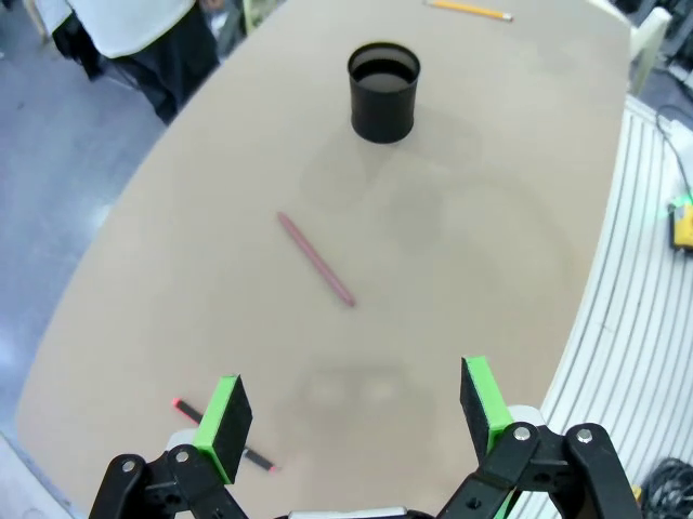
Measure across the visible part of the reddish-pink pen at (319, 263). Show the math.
Real size ≈ 14.2 cm
Edge pixels: (278, 213), (353, 305)
Apparent size = √((353 − 278)² + (305 − 213)²) = 119 px
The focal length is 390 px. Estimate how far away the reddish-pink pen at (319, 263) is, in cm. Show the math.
Depth = focal length × real size ÷ apparent size = 390 × 14.2 ÷ 119 = 46.5 cm
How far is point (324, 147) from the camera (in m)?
0.49
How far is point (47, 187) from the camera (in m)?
1.68
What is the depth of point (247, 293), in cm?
44.1
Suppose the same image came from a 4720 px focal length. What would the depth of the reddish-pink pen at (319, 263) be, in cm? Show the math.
Depth = focal length × real size ÷ apparent size = 4720 × 14.2 ÷ 119 = 563.2 cm
